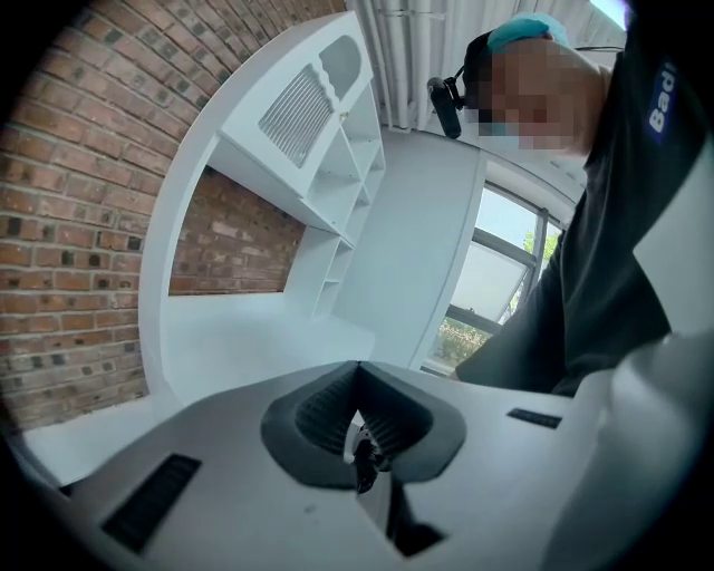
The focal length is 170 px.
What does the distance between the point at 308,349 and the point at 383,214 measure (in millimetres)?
1257

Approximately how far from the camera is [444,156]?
1.320 metres

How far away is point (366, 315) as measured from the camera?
145.1 cm

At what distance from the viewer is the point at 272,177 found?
0.360 m

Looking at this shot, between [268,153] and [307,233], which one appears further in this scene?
[307,233]

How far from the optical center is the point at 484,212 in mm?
1508

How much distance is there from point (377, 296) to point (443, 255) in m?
0.660

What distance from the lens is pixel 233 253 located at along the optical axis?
63.6 centimetres

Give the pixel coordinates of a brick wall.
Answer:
(78, 201)

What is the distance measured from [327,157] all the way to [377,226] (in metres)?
0.817

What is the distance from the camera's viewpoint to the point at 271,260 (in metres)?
0.885

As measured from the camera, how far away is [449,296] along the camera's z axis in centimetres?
130.5

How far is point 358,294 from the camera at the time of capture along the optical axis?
1.469 meters

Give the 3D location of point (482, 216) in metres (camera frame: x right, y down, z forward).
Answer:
(1.354, -0.718, 1.515)

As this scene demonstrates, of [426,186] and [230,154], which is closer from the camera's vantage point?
[230,154]

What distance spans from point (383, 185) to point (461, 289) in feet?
4.360

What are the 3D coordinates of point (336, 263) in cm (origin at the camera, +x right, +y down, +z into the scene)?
(-14.7, -13.1, 114.2)

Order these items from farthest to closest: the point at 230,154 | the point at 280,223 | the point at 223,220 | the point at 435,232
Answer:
1. the point at 435,232
2. the point at 280,223
3. the point at 223,220
4. the point at 230,154
